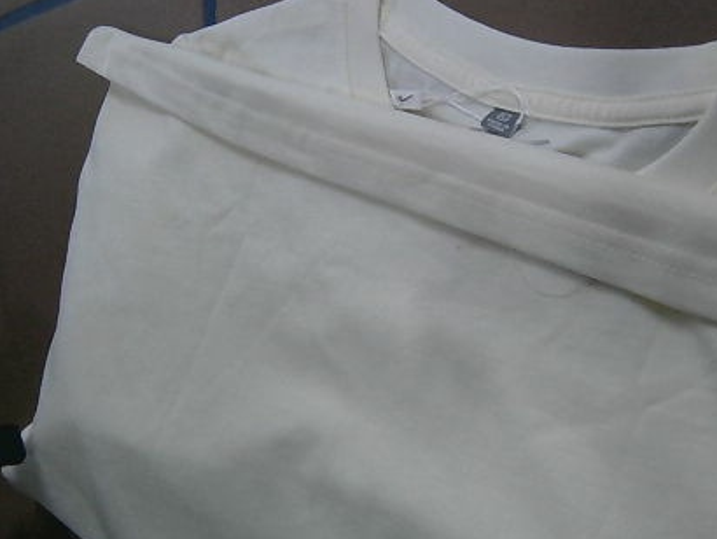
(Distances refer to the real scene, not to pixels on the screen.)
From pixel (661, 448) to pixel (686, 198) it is 88 mm.
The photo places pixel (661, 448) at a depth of 274 mm.
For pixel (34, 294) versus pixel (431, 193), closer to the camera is pixel (431, 193).
